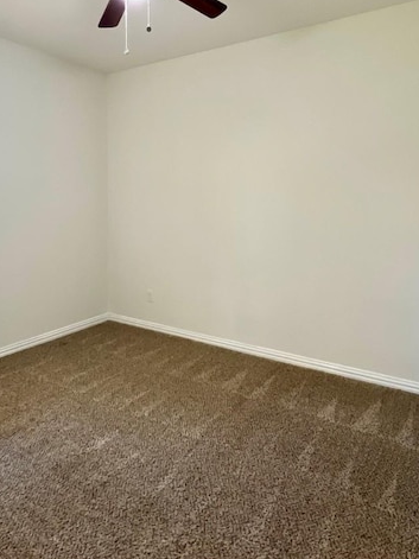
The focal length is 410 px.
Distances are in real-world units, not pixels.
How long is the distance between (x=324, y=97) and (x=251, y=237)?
1.25 meters

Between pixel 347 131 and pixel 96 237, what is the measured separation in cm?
264

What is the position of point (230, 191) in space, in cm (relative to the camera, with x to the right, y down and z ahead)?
(18, -80, 356)

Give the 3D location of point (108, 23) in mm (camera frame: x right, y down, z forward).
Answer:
(-586, -1493, 2162)

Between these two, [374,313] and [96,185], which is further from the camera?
[96,185]

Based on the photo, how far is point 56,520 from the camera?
6.17 ft

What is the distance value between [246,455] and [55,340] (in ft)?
7.53

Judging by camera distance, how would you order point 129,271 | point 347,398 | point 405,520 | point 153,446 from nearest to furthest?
point 405,520, point 153,446, point 347,398, point 129,271

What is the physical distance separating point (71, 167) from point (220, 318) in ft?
6.68

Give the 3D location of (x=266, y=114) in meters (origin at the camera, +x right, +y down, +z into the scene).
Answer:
(0.46, -1.38, 3.28)

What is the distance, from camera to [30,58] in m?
3.25

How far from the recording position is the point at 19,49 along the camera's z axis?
10.4 feet

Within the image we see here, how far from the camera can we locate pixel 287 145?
10.6ft

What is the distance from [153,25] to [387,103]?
5.84 feet

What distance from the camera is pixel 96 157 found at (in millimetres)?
4093

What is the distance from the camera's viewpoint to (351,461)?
7.74 ft

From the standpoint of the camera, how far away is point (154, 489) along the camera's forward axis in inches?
82.1

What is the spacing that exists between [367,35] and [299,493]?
2899 millimetres

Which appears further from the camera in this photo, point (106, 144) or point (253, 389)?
point (106, 144)

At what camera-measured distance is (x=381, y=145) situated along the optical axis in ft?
9.52

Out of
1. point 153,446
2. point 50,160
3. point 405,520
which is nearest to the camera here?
point 405,520

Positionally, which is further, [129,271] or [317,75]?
[129,271]

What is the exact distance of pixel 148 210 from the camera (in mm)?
4042
